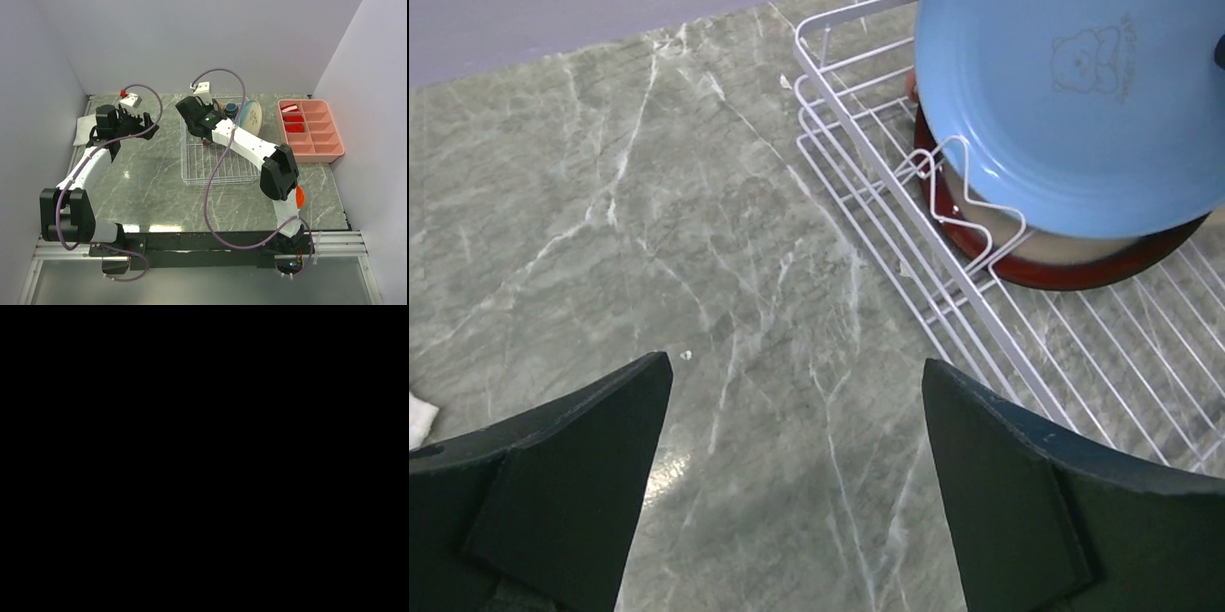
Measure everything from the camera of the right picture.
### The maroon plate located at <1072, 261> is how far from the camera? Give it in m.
Approximately 0.344m

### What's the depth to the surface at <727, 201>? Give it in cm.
Approximately 38.1cm

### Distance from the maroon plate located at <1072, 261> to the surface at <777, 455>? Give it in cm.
Approximately 24.1cm

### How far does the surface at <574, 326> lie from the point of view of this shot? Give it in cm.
Approximately 32.7cm

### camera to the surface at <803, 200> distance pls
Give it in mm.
Approximately 395mm

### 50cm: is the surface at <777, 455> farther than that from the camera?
No

